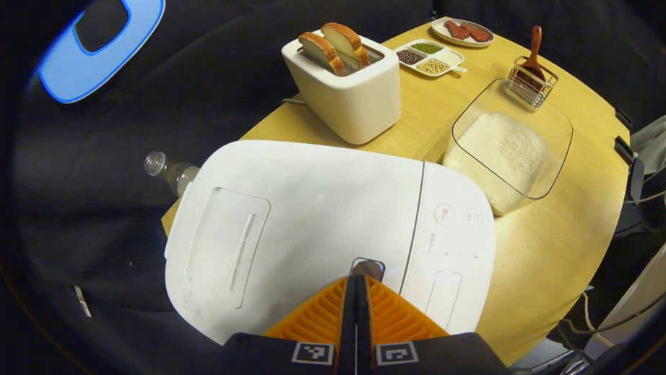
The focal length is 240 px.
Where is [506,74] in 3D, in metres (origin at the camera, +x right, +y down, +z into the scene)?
(0.443, -0.330, 0.401)

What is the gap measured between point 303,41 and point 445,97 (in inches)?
12.24

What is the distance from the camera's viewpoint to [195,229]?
0.586ft

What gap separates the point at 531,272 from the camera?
0.791 feet

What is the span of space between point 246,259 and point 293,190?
0.074 meters

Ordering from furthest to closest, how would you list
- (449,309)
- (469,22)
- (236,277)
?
1. (469,22)
2. (236,277)
3. (449,309)

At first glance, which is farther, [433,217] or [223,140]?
[223,140]

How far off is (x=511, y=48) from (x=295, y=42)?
67.8 cm

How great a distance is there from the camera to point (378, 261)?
0.151 meters

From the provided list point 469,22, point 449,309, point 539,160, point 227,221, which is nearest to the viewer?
point 449,309

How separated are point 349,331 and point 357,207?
0.337 ft

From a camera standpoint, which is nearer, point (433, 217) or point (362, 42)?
point (433, 217)

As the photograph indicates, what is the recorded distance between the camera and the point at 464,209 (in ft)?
0.507

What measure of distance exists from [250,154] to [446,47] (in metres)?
0.593

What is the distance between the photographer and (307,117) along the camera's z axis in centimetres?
46.5

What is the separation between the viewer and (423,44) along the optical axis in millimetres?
480

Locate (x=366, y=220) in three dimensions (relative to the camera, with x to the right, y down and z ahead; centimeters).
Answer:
(2.4, 2.7, 16.4)

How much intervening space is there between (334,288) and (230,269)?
0.090 m

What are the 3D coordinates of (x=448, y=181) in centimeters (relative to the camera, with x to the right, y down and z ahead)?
(9.0, -0.5, 16.5)

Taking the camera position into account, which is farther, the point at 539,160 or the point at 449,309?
the point at 539,160

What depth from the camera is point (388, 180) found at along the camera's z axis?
0.173 metres

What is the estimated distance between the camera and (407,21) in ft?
1.892

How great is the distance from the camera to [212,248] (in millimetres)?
170
